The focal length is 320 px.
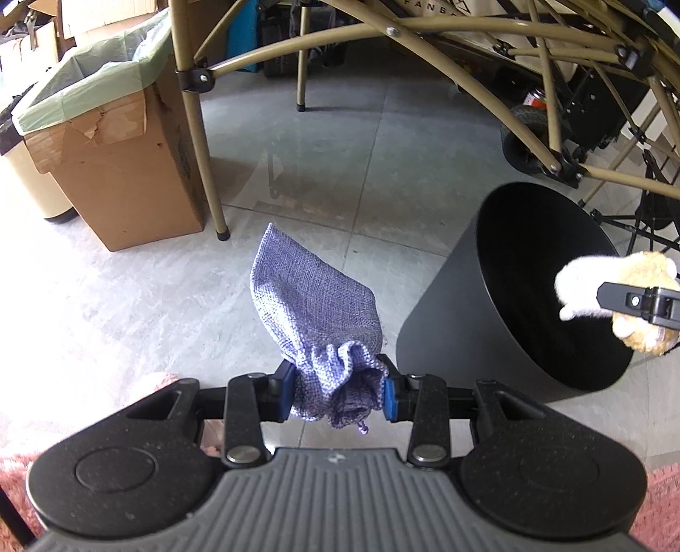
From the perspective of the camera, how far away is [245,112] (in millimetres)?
707

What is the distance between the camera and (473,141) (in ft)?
2.444

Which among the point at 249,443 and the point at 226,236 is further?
the point at 226,236

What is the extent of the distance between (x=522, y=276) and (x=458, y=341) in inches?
8.28

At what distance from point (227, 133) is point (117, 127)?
1.381ft

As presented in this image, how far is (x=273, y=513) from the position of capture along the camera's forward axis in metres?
0.043

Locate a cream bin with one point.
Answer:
(29, 178)

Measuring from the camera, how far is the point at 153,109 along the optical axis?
11.52 inches

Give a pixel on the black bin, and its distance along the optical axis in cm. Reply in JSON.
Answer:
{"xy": [450, 322], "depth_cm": 27.1}

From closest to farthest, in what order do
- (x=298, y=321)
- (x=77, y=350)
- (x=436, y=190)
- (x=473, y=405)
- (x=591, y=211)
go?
(x=473, y=405)
(x=298, y=321)
(x=77, y=350)
(x=436, y=190)
(x=591, y=211)

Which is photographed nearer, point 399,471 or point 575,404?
point 399,471

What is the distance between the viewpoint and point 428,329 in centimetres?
33.0

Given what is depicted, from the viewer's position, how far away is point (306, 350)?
134 millimetres

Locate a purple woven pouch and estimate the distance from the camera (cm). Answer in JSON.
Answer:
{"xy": [312, 314], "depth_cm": 17.2}

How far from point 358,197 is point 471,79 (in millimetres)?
405

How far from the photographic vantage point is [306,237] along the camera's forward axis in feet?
1.803

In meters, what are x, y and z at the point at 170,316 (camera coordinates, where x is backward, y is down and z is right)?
(-0.458, 0.053, -0.270)

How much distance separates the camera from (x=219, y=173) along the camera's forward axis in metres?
0.602

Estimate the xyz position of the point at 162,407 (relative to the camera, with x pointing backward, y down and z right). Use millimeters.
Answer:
(-77, 36, -51)

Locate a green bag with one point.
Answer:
[86, 99]

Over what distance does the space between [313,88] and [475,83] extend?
2.365 feet
